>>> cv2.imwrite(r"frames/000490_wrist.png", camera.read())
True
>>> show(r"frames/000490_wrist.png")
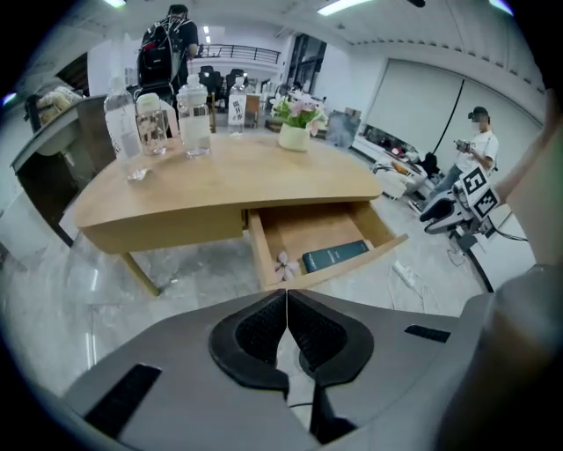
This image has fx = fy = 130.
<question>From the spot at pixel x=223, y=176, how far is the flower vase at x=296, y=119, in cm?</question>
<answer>31 centimetres</answer>
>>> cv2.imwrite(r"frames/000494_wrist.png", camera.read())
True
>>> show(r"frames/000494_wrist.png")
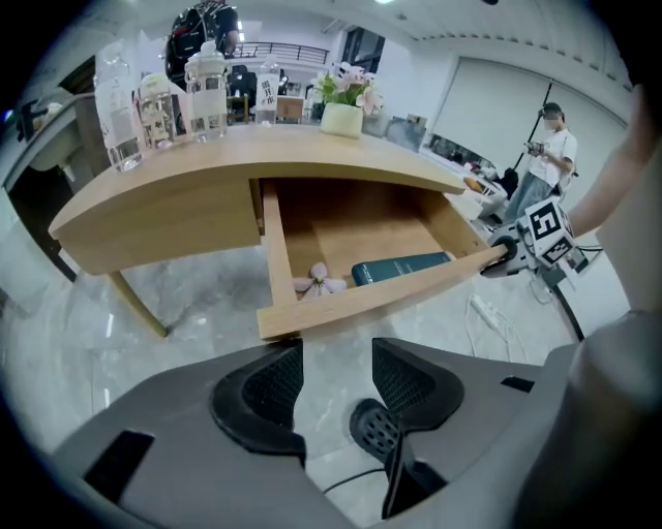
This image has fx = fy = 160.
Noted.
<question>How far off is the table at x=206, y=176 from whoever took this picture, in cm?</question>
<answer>11 centimetres</answer>
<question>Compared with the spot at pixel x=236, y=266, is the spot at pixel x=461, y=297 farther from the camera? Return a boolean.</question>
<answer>true</answer>
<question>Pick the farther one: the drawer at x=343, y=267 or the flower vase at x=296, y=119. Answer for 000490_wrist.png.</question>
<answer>the flower vase</answer>
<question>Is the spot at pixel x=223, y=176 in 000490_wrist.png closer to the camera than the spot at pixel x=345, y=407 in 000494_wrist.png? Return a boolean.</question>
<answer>true</answer>
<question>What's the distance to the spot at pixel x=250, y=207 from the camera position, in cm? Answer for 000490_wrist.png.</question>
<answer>21 centimetres</answer>
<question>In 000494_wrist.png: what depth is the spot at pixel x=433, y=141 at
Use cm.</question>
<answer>235 centimetres</answer>
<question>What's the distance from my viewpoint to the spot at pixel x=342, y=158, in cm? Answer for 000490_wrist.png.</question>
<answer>48 centimetres</answer>
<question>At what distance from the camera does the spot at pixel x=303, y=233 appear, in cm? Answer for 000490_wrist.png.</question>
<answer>31 centimetres</answer>
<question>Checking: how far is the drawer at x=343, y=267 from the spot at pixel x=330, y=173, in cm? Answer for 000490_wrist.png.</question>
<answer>26 centimetres</answer>
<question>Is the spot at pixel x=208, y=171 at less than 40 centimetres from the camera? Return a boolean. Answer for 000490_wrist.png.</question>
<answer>true</answer>
